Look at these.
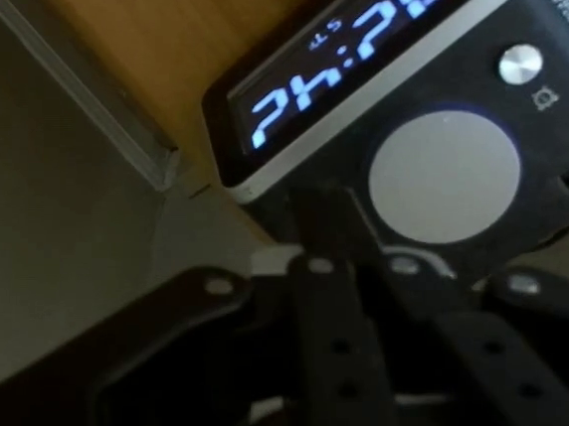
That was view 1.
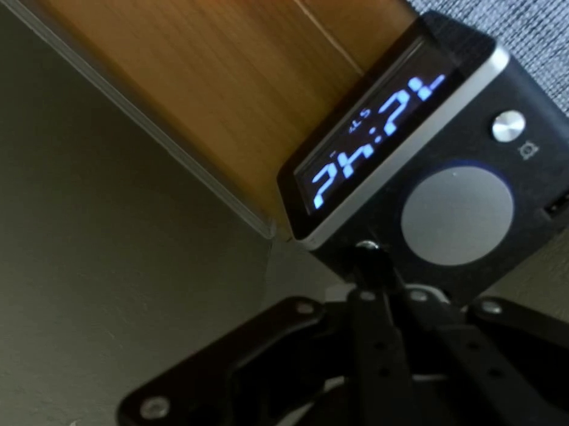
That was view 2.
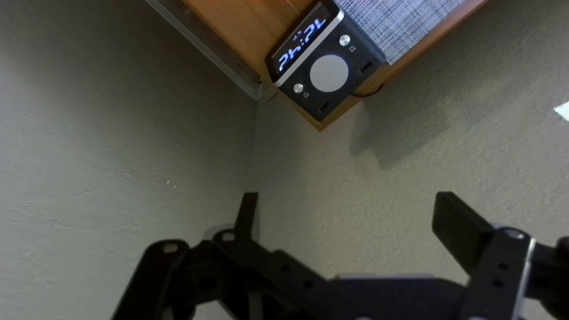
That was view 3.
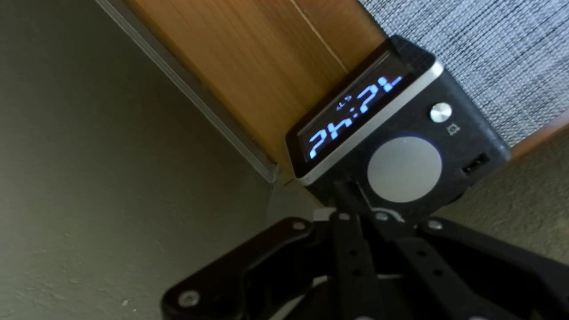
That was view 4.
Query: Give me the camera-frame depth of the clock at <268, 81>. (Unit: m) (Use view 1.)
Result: 0.235
